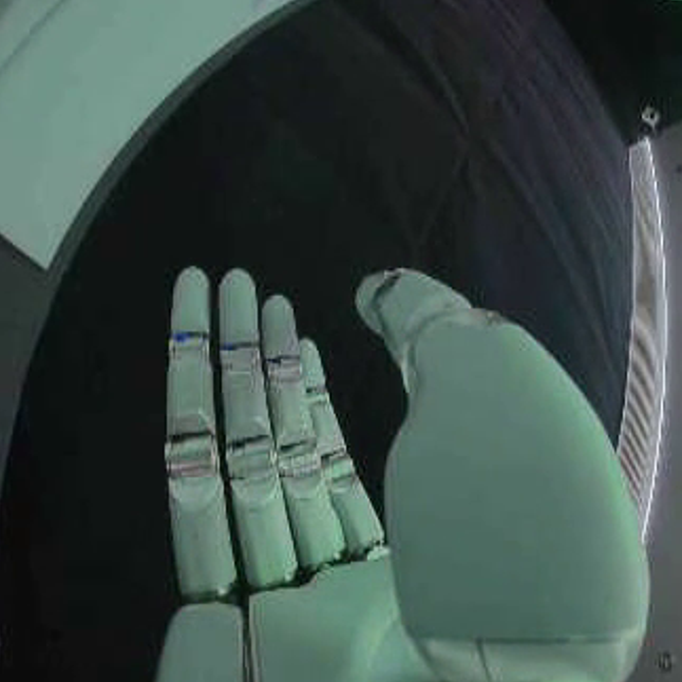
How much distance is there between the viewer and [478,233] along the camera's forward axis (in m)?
0.754

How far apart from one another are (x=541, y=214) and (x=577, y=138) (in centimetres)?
69.7

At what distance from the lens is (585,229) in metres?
0.931

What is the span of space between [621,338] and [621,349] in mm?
43

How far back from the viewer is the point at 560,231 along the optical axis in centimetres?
87.1

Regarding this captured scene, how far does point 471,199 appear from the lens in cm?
76.4

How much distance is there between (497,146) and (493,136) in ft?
0.117

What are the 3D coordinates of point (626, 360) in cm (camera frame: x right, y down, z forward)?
(137.0, 1.9, 92.6)

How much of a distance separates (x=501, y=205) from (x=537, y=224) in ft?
0.599

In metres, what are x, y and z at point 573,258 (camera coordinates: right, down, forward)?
(0.899, -0.301, 0.873)

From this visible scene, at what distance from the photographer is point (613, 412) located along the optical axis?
2.806 ft

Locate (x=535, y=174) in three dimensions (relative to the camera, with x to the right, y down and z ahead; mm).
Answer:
(709, -547, 867)

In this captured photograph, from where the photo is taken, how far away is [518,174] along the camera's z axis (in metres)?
0.839

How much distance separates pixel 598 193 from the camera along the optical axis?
1016 mm

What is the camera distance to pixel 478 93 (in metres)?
0.835

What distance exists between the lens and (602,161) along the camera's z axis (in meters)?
1.091
